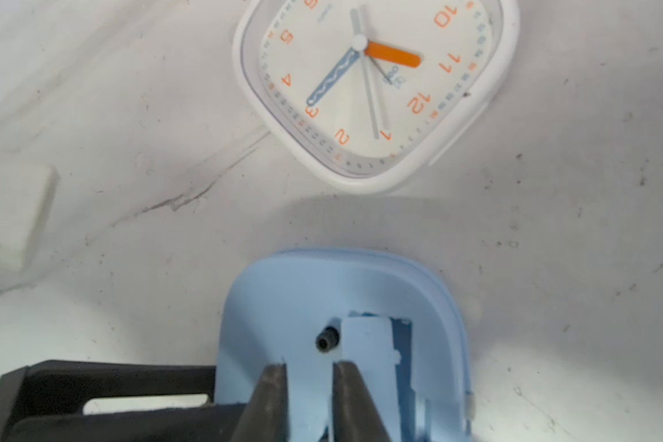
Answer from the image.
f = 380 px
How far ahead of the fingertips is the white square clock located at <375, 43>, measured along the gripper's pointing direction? About 8.5 cm along the axis.
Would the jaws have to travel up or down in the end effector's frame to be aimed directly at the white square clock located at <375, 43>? It's up.
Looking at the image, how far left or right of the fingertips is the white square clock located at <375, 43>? That's 2.5 cm right.
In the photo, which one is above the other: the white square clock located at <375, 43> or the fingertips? The white square clock located at <375, 43> appears above the fingertips in the photo.
